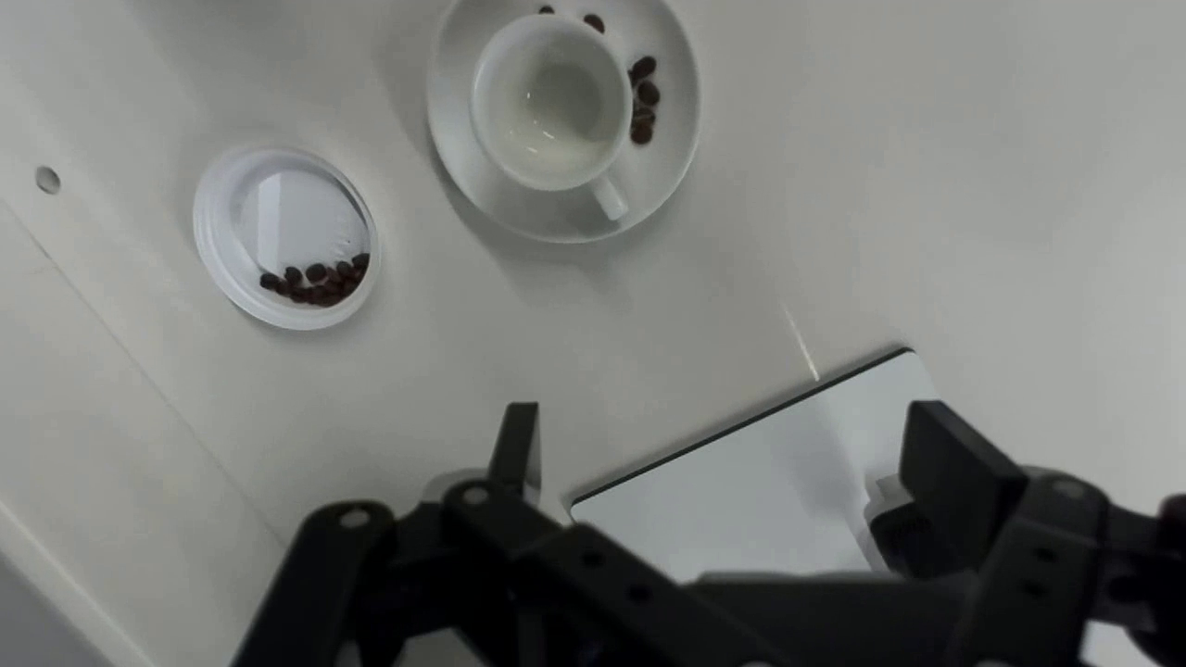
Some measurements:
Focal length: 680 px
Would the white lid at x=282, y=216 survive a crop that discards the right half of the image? yes
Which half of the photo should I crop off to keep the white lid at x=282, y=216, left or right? right
